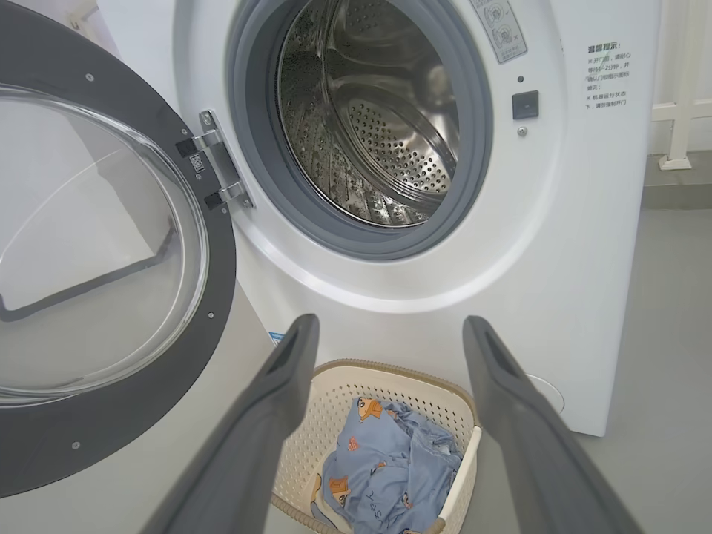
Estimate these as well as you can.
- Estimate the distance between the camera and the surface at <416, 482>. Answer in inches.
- Roughly 17 inches.
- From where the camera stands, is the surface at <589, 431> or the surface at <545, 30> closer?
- The surface at <545, 30>.
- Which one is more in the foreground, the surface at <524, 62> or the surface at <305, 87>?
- The surface at <524, 62>.
